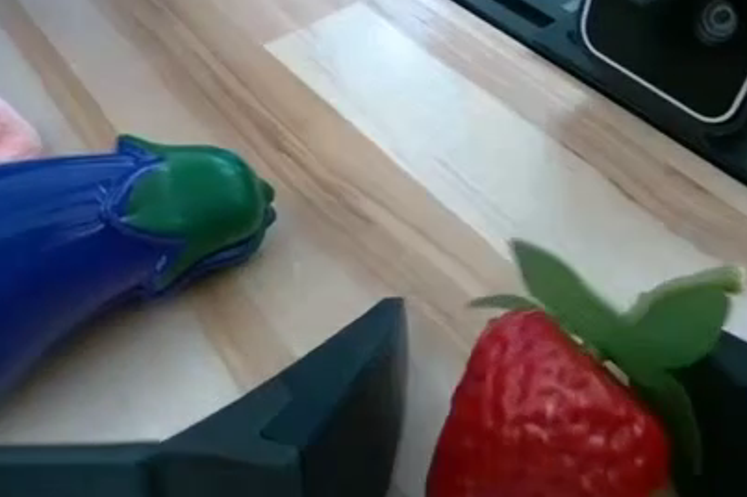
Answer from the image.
Input: To widen the gap between the red toy strawberry at (553, 449) and the eggplant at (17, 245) by moving only the red toy strawberry at (553, 449), should it be shoved right or left in the image? Return JSON.
Output: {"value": "right"}
Input: If the wrist turned the camera toward the eggplant, would it be turning right or left? Return JSON.
Output: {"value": "left"}
